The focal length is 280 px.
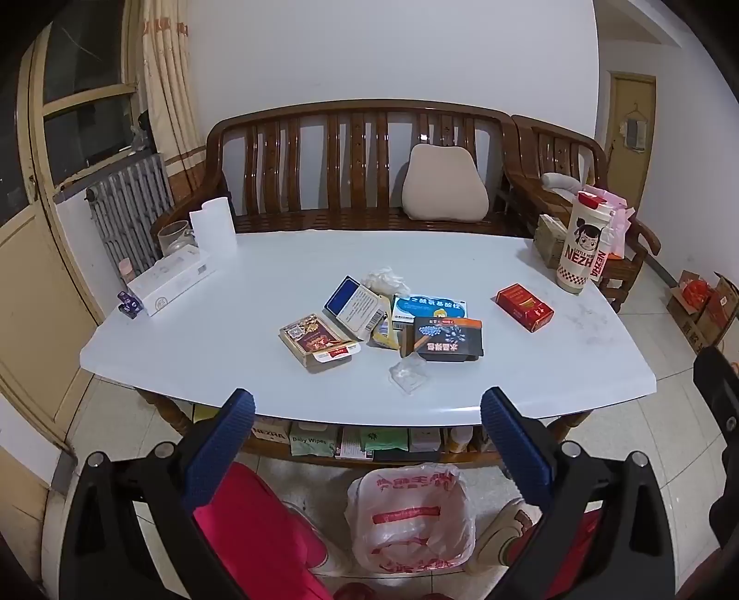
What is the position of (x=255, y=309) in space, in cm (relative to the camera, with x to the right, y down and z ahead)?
(-18.3, -0.1, 43.9)

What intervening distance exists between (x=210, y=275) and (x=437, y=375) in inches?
18.90

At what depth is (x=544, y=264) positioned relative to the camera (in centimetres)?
52.8

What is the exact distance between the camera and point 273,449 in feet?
1.886

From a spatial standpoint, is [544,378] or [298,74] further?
[298,74]

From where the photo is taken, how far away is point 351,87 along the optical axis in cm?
111.5

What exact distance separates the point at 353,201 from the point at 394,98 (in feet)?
2.015

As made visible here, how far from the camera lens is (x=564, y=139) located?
1.114 meters

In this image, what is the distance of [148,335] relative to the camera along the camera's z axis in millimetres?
390

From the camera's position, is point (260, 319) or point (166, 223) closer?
point (260, 319)

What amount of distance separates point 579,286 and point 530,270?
0.112 m

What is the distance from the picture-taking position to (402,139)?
1.258 metres

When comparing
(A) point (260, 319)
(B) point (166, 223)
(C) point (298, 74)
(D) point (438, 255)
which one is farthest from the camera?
(C) point (298, 74)

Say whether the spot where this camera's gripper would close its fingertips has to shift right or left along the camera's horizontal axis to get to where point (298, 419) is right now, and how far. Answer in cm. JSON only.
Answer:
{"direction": "left", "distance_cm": 7.7}

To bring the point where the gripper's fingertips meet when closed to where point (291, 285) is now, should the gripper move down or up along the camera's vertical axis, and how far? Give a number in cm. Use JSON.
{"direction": "up", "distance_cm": 8.0}

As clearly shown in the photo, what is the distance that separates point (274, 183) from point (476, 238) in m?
1.157

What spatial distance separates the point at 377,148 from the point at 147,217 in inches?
45.41

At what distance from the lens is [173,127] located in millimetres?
917

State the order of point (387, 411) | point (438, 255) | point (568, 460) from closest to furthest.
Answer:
point (568, 460)
point (387, 411)
point (438, 255)

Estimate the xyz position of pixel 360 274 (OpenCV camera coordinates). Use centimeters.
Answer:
(-1.2, -6.5, 50.7)

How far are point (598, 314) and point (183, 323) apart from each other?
2.456 ft

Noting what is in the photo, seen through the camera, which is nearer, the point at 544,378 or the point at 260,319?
the point at 544,378

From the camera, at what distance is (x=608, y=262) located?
918mm

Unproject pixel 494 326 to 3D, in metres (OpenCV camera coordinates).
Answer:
(0.191, 0.024, 0.395)

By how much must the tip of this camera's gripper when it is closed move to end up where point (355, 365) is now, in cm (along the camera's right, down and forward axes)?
(-1.5, 3.5, 22.2)

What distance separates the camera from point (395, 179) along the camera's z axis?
1359 mm

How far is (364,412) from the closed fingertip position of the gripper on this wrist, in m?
0.190
